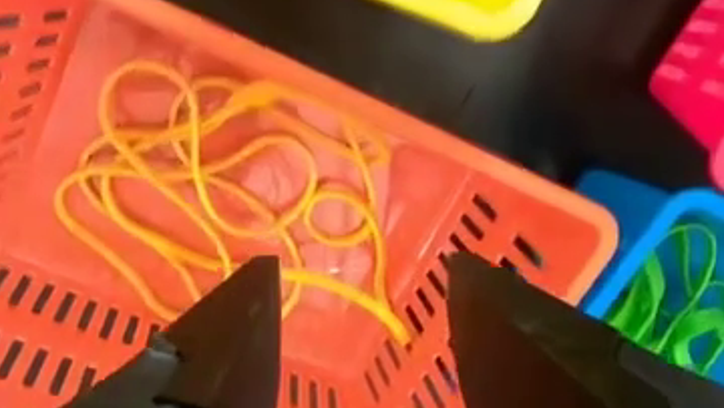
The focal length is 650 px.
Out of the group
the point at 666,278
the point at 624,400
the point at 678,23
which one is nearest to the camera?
the point at 624,400

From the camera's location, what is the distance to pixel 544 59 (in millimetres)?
197

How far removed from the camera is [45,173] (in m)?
0.183

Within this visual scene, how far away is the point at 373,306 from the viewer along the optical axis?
7.68 inches

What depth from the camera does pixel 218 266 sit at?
201 millimetres

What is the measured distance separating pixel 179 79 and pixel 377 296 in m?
0.093

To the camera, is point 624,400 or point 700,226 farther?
point 700,226

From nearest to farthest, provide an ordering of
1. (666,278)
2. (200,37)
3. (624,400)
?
1. (624,400)
2. (200,37)
3. (666,278)

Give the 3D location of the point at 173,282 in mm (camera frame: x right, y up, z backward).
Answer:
(-60, -25, -202)

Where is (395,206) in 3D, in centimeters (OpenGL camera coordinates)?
(0.9, 0.0, -20.5)

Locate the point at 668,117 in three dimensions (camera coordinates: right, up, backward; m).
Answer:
(0.094, 0.027, -0.211)

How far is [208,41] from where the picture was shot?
124 millimetres

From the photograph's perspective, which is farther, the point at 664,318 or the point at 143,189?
the point at 664,318

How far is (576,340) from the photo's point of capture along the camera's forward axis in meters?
0.076

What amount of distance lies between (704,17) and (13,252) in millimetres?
211

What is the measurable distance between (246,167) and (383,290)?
6.0 centimetres

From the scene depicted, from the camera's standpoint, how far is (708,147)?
15.8cm

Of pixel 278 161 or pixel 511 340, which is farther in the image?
pixel 278 161

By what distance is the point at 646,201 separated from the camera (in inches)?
6.58

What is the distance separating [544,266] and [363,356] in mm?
79

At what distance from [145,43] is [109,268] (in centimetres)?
7.2

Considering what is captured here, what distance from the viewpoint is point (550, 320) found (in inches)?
3.20

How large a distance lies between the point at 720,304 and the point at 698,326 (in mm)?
30
